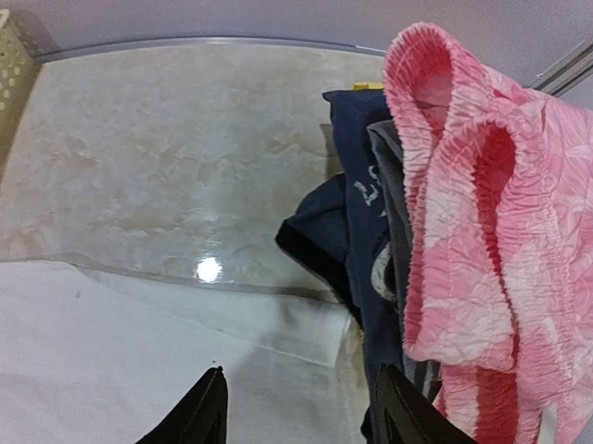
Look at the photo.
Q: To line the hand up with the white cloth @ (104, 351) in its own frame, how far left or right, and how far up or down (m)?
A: You'd move 0.154 m to the left and 0.092 m down.
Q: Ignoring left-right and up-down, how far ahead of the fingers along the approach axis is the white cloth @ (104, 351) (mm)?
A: Still 80 mm.
